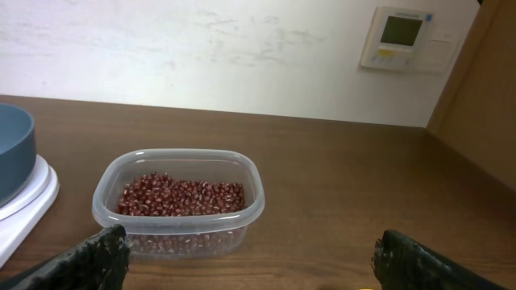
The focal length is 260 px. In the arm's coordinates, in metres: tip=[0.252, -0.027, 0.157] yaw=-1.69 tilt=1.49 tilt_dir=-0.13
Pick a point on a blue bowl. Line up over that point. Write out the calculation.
Blue bowl: at (17, 121)
Where the gripper would land: below the picture
Gap right in the picture: about -0.267 m
Gap up in the picture: about 0.205 m
Picture right, in the arm's axes = (cos(yaw), sin(yaw)) = (cos(-1.69), sin(-1.69)) = (-0.119, -0.993)
Picture up, in the arm's axes = (-sin(yaw), cos(yaw)) = (0.993, -0.119)
Move = gap right * picture right + gap up * picture up = -0.267 * (-0.119, -0.993) + 0.205 * (0.993, -0.119) = (0.235, 0.241) m
Target = tip + move = (0.252, -0.027) + (0.235, 0.241) = (0.487, 0.214) m
Distance to move = sqrt(0.235^2 + 0.241^2) = 0.337 m
Lined up already (within 0.02 m)? 0.337 >= 0.02, so no
